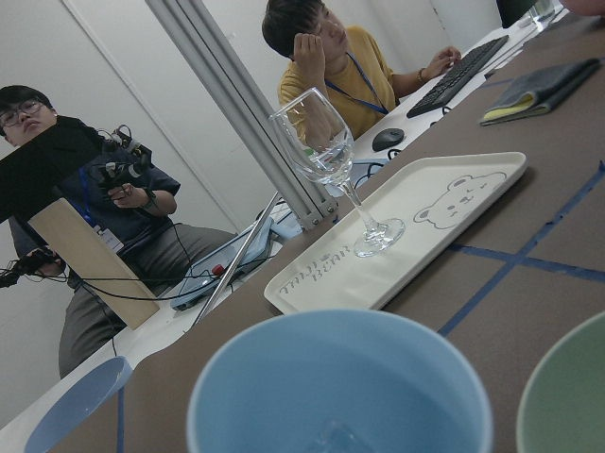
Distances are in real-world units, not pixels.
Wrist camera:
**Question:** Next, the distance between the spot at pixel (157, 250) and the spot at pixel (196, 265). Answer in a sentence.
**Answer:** It comes to 33.8 centimetres.

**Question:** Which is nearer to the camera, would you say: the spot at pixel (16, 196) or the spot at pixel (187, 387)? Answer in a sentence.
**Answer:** I'd say the spot at pixel (187, 387).

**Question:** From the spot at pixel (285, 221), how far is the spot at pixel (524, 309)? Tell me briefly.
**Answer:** Straight line: 83.5 centimetres.

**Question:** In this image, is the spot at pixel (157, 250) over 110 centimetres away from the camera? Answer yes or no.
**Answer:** yes

